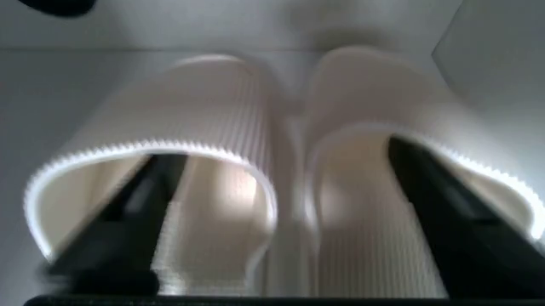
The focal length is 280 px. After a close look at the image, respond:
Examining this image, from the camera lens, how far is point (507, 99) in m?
0.133

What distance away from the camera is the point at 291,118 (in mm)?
160

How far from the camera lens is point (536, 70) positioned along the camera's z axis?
4.61 inches

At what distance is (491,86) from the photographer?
0.140 metres
